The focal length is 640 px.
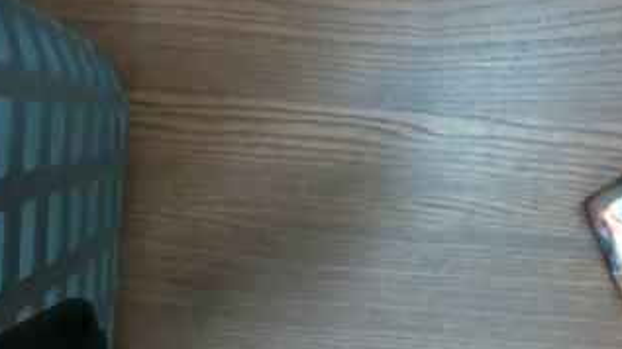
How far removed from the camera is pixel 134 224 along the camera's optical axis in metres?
0.41

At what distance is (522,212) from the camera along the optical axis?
388mm

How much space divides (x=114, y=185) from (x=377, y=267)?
0.16m

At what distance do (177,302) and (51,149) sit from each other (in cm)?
17.5

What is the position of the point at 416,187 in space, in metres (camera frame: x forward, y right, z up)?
(0.392, 0.066, -0.008)

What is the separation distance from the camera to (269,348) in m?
0.41

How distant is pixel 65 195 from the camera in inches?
10.91

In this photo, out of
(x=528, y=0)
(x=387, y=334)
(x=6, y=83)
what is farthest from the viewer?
(x=387, y=334)

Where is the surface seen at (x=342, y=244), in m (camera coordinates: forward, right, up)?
(0.398, 0.021, -0.042)

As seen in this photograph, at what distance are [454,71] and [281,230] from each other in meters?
0.14

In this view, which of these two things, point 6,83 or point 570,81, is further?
point 570,81

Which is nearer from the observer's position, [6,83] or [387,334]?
[6,83]

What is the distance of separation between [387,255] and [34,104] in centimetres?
22.7

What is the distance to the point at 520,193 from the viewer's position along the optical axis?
38.7cm

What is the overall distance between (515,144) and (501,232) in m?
0.06

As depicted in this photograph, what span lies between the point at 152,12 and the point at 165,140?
77mm

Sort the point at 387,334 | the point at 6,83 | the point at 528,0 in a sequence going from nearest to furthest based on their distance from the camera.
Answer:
the point at 6,83
the point at 528,0
the point at 387,334

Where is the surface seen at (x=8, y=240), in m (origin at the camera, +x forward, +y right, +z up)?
(0.223, -0.095, -0.020)

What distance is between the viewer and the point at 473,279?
394 mm

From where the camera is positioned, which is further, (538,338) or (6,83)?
(538,338)

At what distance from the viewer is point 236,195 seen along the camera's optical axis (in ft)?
1.31

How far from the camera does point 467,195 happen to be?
0.39 m

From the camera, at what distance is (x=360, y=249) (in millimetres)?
398
